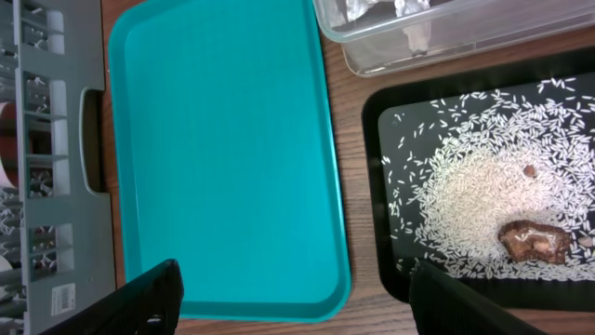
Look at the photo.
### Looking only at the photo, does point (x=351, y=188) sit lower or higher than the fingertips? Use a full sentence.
In the photo, point (x=351, y=188) appears higher than the fingertips.

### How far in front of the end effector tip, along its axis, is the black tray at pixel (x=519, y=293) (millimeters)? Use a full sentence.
In the gripper's forward direction, the gap from the tips to the black tray at pixel (x=519, y=293) measures 115 millimeters.

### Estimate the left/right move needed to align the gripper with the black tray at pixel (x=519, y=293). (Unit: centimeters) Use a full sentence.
The lateral move that lines the hand up with the black tray at pixel (x=519, y=293) is 19 centimeters to the right.

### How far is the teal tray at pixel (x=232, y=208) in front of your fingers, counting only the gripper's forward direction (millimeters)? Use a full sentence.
In the gripper's forward direction, the gap from the tips to the teal tray at pixel (x=232, y=208) measures 234 millimeters.

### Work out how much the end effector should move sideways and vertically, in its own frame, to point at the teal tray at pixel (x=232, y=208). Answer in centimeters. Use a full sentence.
The alignment correction needed for the teal tray at pixel (x=232, y=208) in the gripper's own frame is 8 centimeters to the left and 12 centimeters down.

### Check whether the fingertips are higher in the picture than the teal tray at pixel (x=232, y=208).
No.

